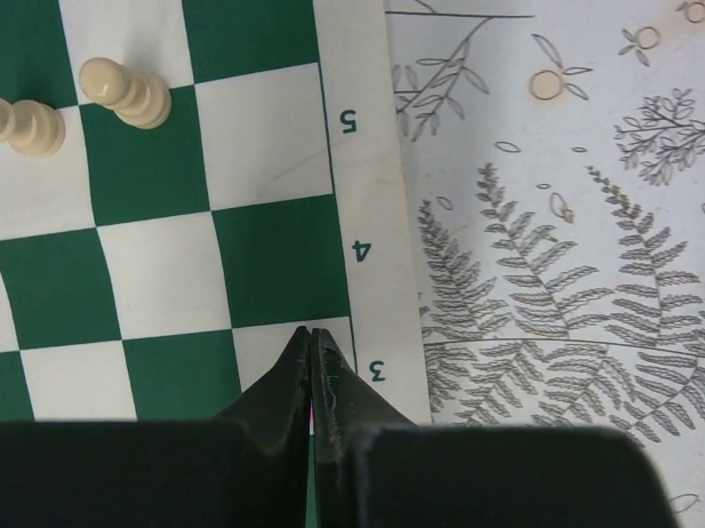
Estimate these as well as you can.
### Compared to 30 millimeters, is the pawn located at 131,92 wider?
(1) No
(2) Yes
1

### Tell me the distance from the viewpoint to the pawn located at 131,92.
(1) 384 millimeters
(2) 226 millimeters
(3) 78 millimeters
(4) 133 millimeters
4

### What's the camera depth reading for the board located at 88,285?
(1) 69 millimeters
(2) 156 millimeters
(3) 46 millimeters
(4) 104 millimeters
2

